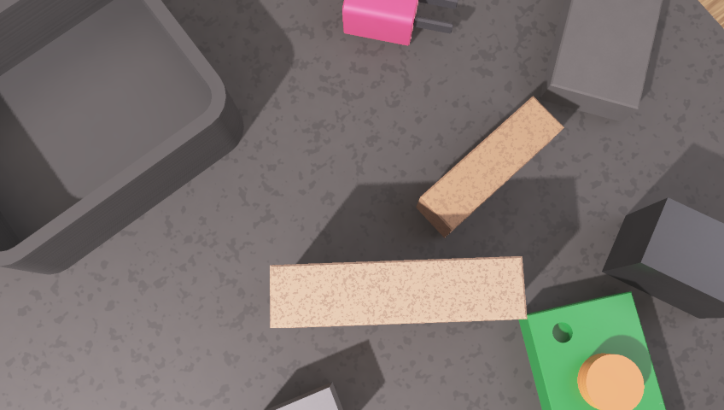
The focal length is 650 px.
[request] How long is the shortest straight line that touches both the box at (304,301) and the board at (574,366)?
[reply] About 0.9 centimeters.
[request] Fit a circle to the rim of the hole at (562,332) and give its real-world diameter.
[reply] About 0.9 centimeters.
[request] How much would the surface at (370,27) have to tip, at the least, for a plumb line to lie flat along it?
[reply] About 0°.
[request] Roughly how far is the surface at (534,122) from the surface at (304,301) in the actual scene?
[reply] About 12.8 centimeters.
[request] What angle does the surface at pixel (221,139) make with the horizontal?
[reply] About 90°.
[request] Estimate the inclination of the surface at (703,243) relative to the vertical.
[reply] About 90°.
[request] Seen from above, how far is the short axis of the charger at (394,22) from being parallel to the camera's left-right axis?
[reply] About 78°.
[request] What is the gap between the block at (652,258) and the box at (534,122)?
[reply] About 4.9 centimeters.
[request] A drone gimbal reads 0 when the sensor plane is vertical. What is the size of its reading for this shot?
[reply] About 79°.
